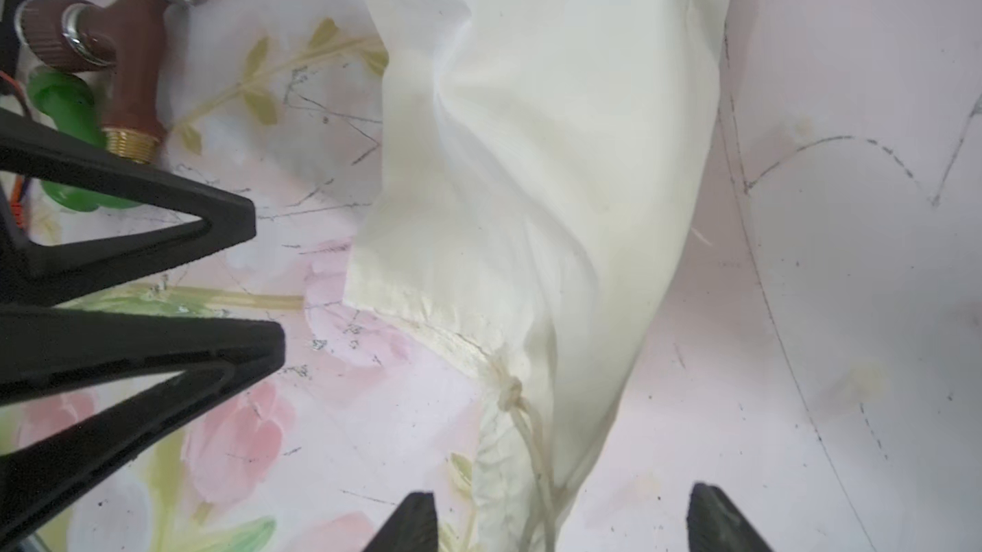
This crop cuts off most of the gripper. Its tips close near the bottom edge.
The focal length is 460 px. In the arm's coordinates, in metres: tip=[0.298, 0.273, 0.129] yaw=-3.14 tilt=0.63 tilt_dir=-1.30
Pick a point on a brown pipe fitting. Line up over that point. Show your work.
Brown pipe fitting: at (78, 36)
Where the gripper would land: (610, 413)
Error right in the image ≈ -0.297 m
Error up in the image ≈ 0.183 m
Image right, in the arm's axes = (cos(yaw), sin(yaw)) = (cos(-3.14), sin(-3.14)) = (-1.000, -0.002)
Image up, in the arm's axes = (-sin(yaw), cos(yaw)) = (0.002, -1.000)
Move = error right · image right + error up · image up = -0.297 · (-1.000, -0.002) + 0.183 · (0.002, -1.000) = (0.297, -0.182) m
New position = tip + move = (0.298, 0.273) + (0.297, -0.182) = (0.595, 0.091) m
Length of the move = √(0.297² + (-0.182)²) = 0.348 m
Lined up to begin with (within 0.02 m)? 0.348 ≥ 0.02, so no
